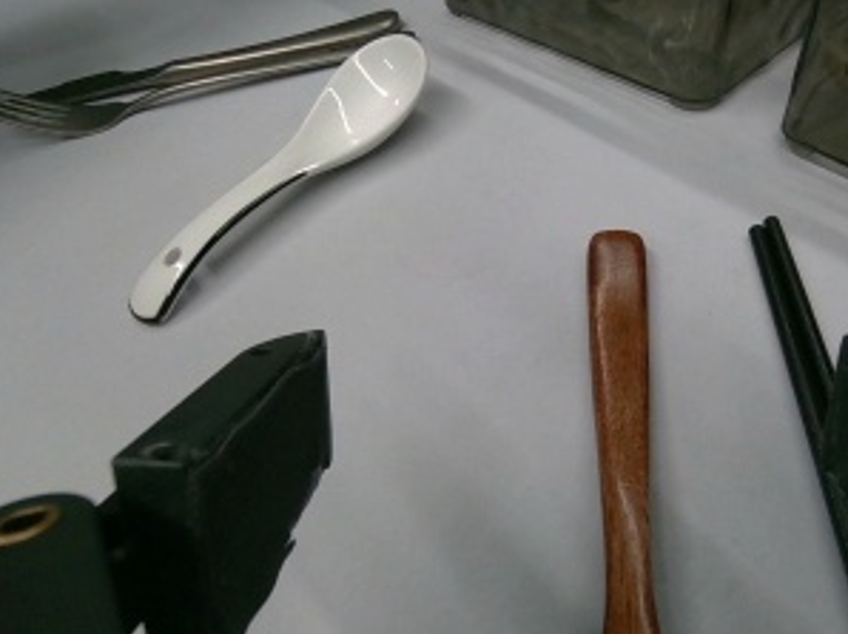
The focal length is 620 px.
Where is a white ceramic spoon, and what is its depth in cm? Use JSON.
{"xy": [374, 86], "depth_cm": 22.3}
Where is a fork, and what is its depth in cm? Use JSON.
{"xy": [64, 120], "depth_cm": 26.5}
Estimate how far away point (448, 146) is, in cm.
22.0
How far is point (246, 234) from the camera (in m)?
0.205
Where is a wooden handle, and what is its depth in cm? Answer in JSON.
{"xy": [618, 291], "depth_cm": 16.0}
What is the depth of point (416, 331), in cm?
16.8
